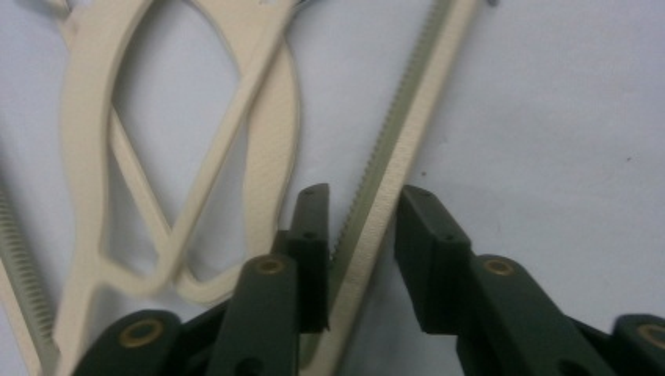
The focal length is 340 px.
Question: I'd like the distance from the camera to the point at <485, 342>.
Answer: 6.2 cm.

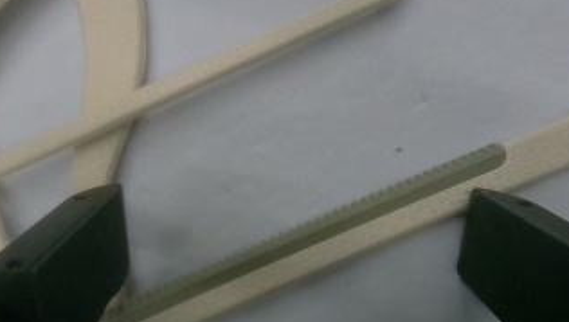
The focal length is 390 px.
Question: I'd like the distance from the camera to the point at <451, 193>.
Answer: 10.4 cm.

